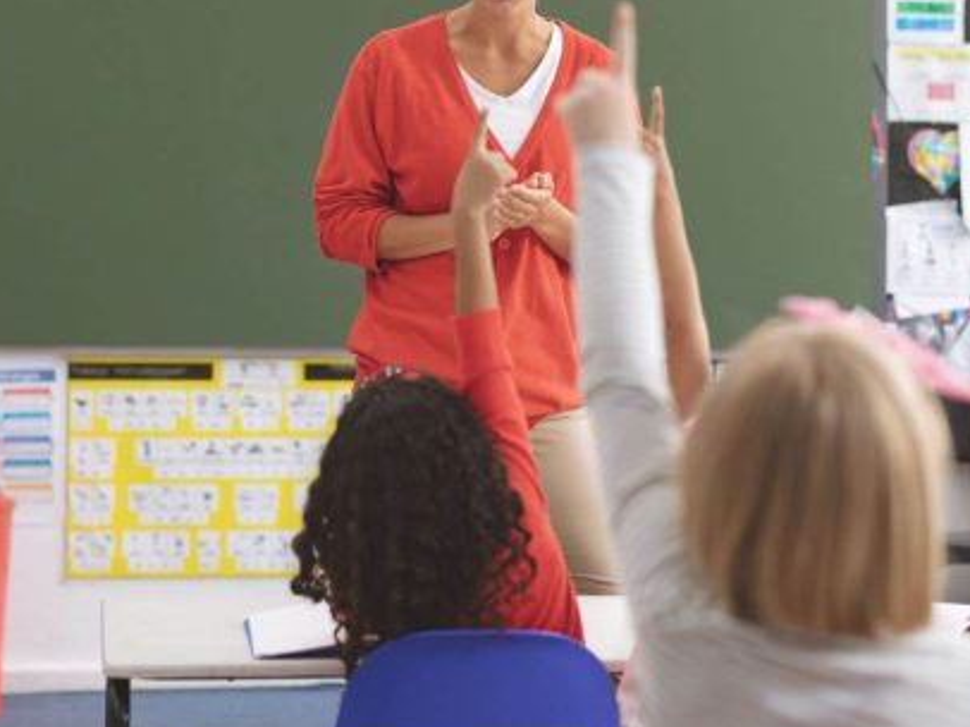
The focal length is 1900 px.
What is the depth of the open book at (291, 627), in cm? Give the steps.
Edges: (245, 635), (337, 627)
Physical size ≈ 11.7 cm
Size in the image = sqrt((337 - 245)^2 + (635 - 627)^2) = 92 px
Distance from the camera = focal length * physical size / size in the image = 1900 * 11.7 / 92 = 241.6 cm
